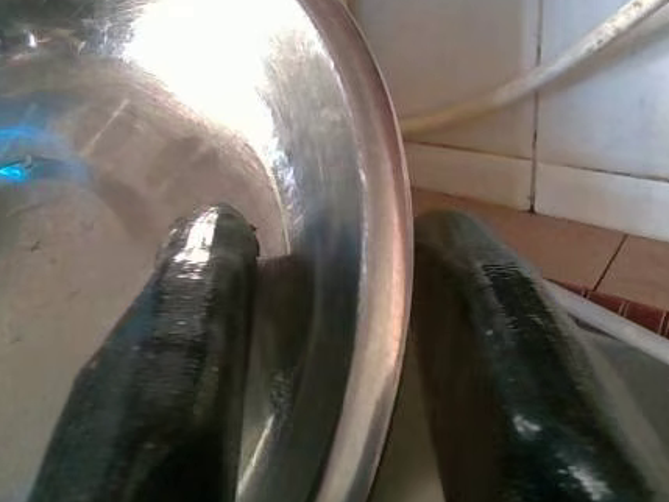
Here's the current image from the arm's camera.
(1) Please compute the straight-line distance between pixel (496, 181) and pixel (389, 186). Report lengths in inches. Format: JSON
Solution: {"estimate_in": 13.9}
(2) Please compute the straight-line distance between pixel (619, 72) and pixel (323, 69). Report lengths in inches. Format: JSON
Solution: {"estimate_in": 11.5}
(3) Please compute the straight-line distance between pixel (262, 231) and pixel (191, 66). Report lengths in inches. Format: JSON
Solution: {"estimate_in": 1.8}
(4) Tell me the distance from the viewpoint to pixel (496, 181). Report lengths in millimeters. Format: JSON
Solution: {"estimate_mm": 418}
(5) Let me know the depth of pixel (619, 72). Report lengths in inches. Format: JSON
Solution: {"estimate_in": 13.4}
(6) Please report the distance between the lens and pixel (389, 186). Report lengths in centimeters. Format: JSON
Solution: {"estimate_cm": 8.1}
